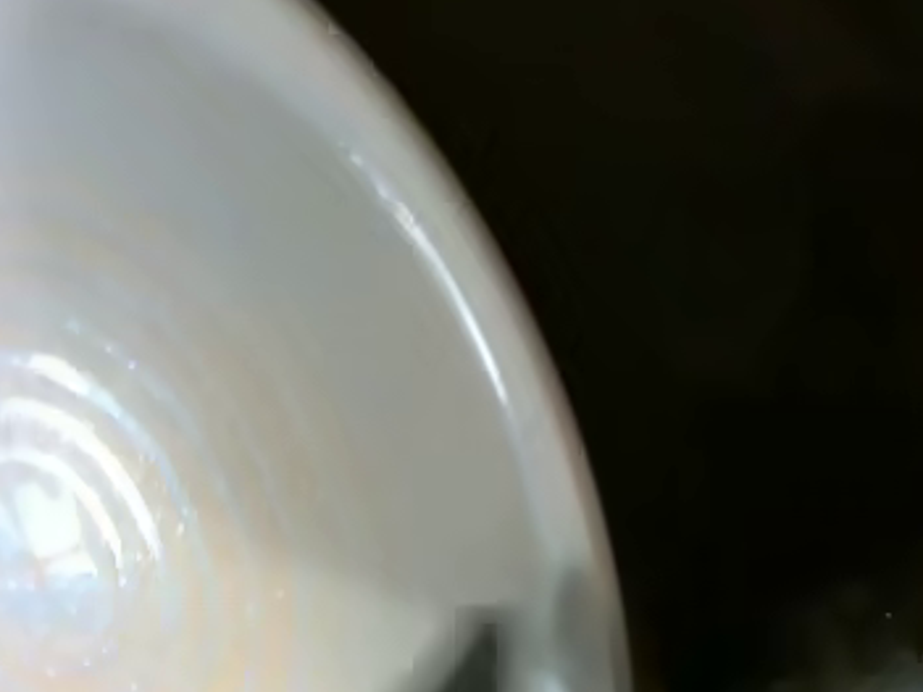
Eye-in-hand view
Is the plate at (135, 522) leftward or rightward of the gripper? left
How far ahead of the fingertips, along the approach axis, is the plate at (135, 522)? approximately 2.6 centimetres
